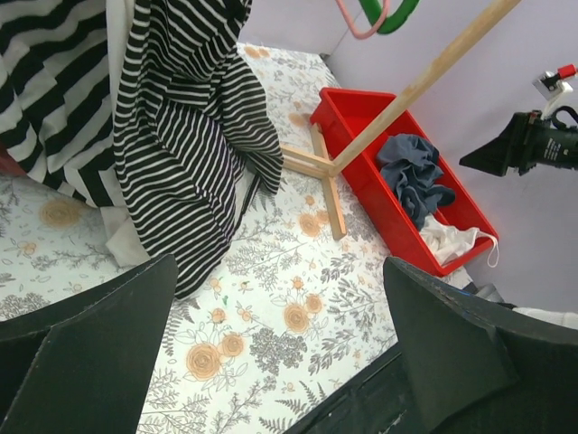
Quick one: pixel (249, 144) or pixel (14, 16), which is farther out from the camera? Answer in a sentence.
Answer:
Pixel (249, 144) is more distant.
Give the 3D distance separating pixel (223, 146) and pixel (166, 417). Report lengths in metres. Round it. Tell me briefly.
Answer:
Roughly 0.31 m.
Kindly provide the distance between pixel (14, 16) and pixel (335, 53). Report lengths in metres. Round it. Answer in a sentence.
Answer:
They're about 0.83 m apart.
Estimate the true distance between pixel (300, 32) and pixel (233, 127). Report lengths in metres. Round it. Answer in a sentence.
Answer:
It comes to 0.57 m.
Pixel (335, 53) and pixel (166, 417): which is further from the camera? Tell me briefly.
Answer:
pixel (335, 53)
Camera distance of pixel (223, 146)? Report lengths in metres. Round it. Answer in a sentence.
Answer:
That's 0.45 m.
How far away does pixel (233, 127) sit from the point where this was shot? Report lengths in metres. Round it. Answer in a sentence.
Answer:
Its depth is about 0.46 m.
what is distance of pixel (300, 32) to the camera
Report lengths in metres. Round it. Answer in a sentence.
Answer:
That's 0.89 m.
